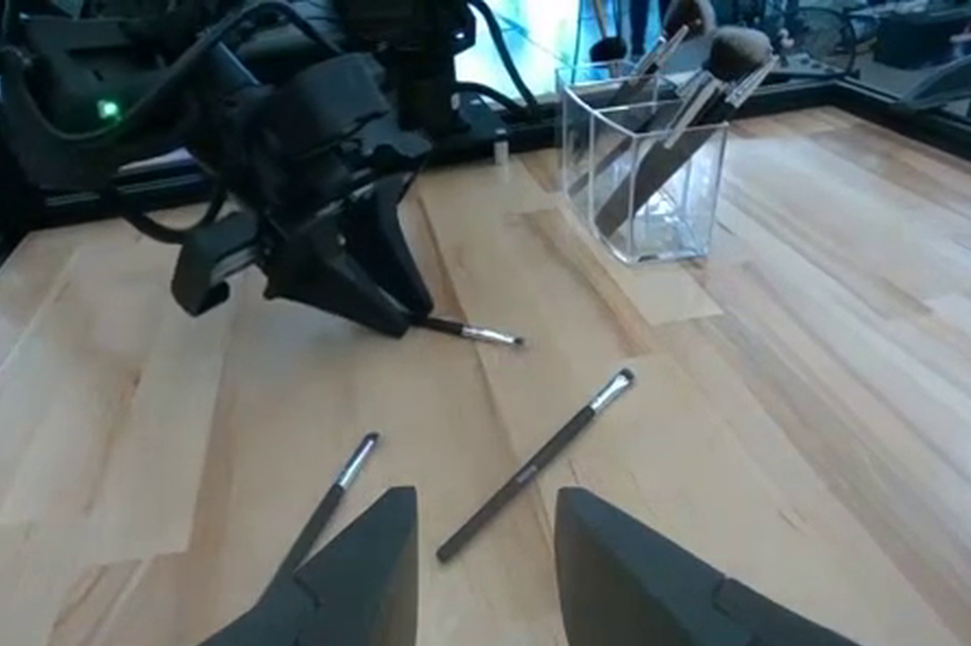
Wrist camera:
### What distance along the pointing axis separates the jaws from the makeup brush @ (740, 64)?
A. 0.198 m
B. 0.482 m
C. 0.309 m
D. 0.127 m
C.

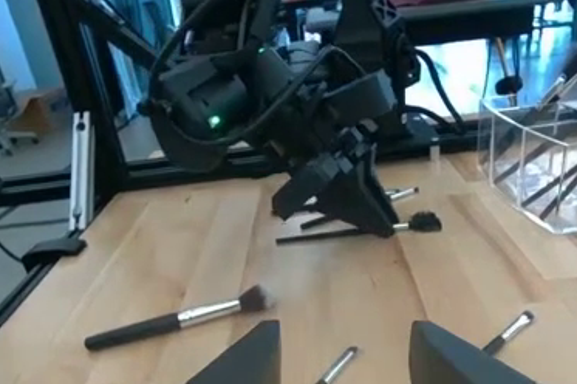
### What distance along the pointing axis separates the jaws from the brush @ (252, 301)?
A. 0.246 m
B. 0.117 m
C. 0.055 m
A.

